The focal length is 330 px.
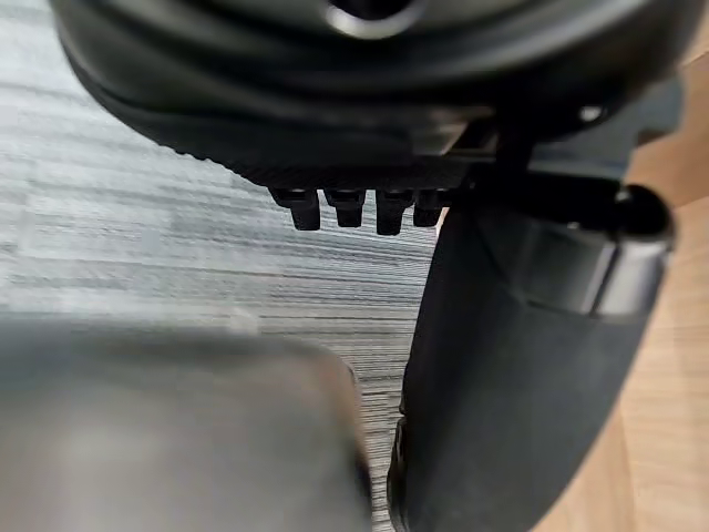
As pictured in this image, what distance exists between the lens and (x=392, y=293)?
578 mm

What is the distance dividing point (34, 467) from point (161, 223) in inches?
16.64

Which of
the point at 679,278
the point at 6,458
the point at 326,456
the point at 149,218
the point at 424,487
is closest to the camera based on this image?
the point at 424,487

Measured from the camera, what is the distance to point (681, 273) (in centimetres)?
51.1

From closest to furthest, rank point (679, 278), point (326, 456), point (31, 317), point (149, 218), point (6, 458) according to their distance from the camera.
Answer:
1. point (6, 458)
2. point (326, 456)
3. point (31, 317)
4. point (149, 218)
5. point (679, 278)

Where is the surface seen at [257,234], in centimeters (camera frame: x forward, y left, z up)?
(50.2, 16.8, 7.2)

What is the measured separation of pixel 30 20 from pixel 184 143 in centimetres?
67.5

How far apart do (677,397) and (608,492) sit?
0.187 metres

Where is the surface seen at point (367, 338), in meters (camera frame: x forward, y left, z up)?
(0.540, 0.002, -0.092)

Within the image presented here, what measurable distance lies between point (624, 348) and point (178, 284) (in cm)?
49.4

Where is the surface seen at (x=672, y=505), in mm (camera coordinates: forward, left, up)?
(493, -464, -342)

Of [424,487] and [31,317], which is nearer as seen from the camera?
[424,487]

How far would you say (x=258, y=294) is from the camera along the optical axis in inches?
19.06

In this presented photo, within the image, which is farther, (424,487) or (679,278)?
(679,278)

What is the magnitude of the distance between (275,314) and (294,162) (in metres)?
0.452

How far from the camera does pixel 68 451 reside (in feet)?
0.335

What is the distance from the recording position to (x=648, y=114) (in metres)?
0.048

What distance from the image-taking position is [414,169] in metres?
0.061

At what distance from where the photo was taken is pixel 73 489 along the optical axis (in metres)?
0.096

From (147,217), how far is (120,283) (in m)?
0.094

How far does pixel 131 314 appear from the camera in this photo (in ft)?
1.370

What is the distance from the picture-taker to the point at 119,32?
0.039m

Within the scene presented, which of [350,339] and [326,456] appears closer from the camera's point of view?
[326,456]
